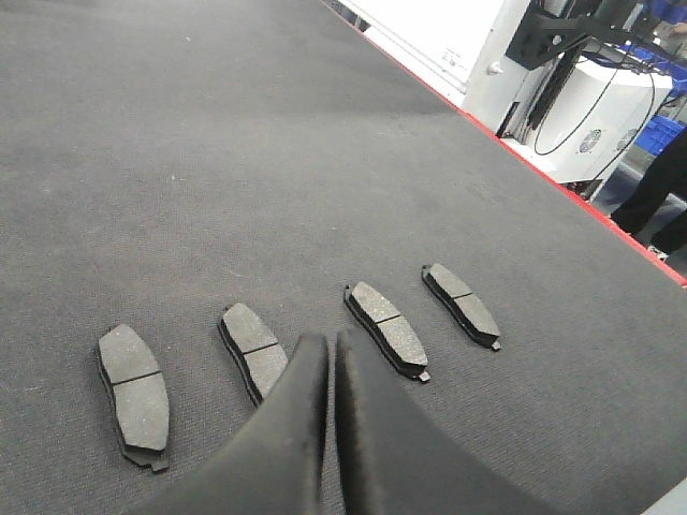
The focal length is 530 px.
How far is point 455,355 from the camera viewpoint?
0.487m

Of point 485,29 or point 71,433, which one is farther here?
point 485,29

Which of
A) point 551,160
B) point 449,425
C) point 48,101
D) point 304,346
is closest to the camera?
point 304,346

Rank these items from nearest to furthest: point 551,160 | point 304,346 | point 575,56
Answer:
1. point 304,346
2. point 575,56
3. point 551,160

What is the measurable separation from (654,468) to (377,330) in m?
0.263

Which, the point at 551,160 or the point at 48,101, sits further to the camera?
the point at 551,160

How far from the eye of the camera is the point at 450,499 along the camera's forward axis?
0.206ft

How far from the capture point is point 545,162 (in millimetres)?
1749

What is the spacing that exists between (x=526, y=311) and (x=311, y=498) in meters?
0.554

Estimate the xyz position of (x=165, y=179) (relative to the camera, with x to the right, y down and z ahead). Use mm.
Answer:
(-174, -58, 560)

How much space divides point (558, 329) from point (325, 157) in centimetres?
35.5

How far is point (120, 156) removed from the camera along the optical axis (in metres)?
0.569

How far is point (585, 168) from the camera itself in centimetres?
188.2

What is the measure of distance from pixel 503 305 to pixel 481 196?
0.231 meters

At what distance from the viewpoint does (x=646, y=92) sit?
174.1 cm

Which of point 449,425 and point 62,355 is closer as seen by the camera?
point 62,355

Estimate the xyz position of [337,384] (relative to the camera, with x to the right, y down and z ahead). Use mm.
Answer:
(1, 29, 104)

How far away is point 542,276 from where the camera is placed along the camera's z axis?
641 millimetres

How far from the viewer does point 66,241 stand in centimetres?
44.9

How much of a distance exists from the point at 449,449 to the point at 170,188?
1.695 ft

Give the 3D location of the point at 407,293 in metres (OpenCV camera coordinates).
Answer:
(0.077, 0.059, 0.535)

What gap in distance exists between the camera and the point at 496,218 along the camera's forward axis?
722 millimetres

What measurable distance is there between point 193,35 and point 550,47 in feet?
3.725
